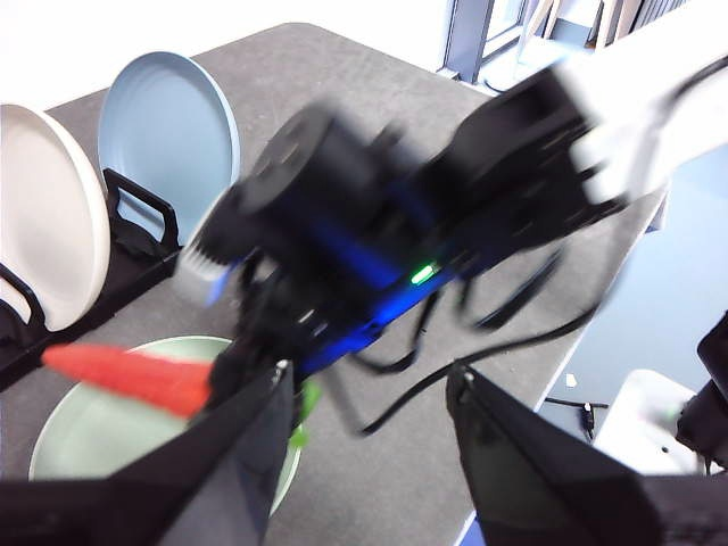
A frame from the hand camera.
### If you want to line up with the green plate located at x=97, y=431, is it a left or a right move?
Left

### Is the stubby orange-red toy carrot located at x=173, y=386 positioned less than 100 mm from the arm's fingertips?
No

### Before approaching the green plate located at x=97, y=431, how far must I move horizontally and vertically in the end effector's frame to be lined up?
Left 0.220 m, then down 0.193 m

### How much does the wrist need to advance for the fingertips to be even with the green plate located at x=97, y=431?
0.231 m

